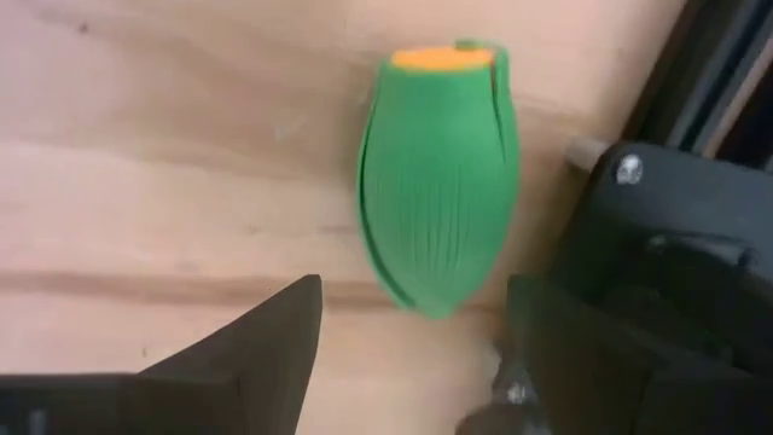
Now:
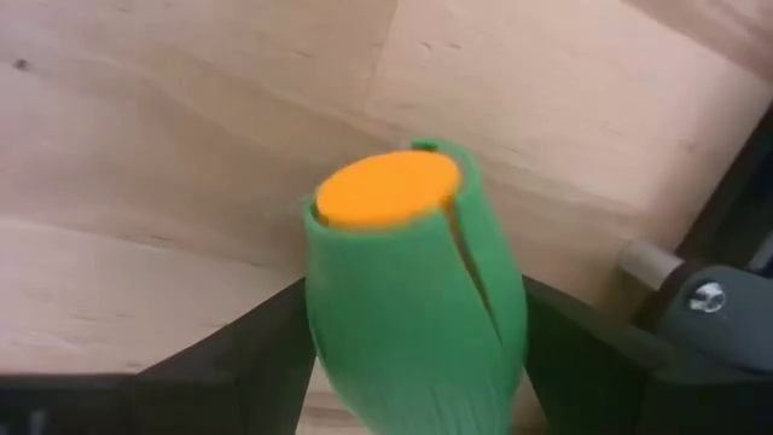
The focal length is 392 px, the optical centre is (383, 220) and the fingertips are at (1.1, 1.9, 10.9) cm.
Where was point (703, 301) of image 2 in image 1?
[626, 174]
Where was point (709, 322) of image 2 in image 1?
[633, 194]
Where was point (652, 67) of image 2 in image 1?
out of view
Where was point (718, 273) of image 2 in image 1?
[635, 149]
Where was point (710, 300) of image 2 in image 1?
[631, 172]
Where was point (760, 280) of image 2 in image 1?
[671, 152]
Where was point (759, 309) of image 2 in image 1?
[673, 180]
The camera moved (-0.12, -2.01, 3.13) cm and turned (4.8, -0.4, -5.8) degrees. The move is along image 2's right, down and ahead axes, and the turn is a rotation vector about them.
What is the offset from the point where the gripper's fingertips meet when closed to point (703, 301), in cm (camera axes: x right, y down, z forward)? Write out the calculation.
Match in image 1: (626, 174)
Lens distortion: small
Corrected for the turn = (626, 174) rotated by (-4.8, 0.4, 5.8) degrees = (631, 232)
Shift in x = 631 - 703 = -72 px
Pixels from centre = 631 - 383 = 248 px
Depth = (focal length * move right - pixels from centre * move ahead) / shift = (392 * (-0.12) - 248 * 3.13) / (-72) = (-47.04 - 776.24) / (-72) = -823.28 / (-72) = 11.4 cm
Right of the camera = (x - centre x) * depth / focal length = (703 - 383) * 11.4 / 392 = 9.3 cm
Down from the camera = (y - centre y) * depth / focal length = (301 - 220) * 11.4 / 392 = 2.4 cm
Offset = (right, down, depth) - fingertips = (9.3, 2.4, 11.4) - (1.1, 1.9, 10.9) = (8.2, 0.5, 0.5) cm
Between the fingers? no
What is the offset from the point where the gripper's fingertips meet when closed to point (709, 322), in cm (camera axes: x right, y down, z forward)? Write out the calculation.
Match in image 1: (633, 194)
Lens distortion: small
Corrected for the turn = (633, 194) rotated by (-4.8, 0.4, 5.8) degrees = (637, 252)
Shift in x = 637 - 709 = -72 px
Pixels from centre = 637 - 383 = 254 px
Depth = (focal length * move right - pixels from centre * move ahead) / shift = (392 * (-0.12) - 254 * 3.13) / (-72) = (-47.04 - 795.02) / (-72) = -842.06 / (-72) = 11.7 cm
Right of the camera ~ 9.9 cm
Down from the camera ~ 3.1 cm
Offset = (right, down, depth) - fingertips = (9.9, 3.1, 11.7) - (1.1, 1.9, 10.9) = (8.8, 1.2, 0.8) cm
Between the fingers? no
